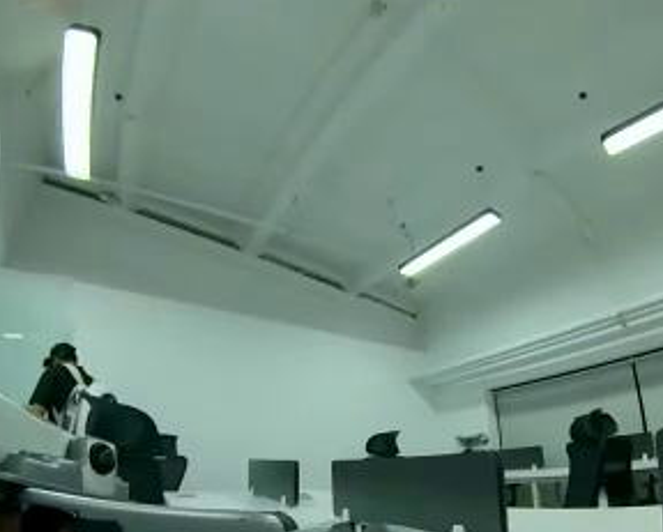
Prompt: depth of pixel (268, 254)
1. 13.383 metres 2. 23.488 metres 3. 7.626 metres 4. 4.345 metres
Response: 4

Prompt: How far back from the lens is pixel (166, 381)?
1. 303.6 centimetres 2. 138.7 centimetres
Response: 1

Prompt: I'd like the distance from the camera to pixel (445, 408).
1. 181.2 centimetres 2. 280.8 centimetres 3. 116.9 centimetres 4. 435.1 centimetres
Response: 4

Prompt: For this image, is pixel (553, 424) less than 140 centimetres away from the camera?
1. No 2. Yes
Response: 1

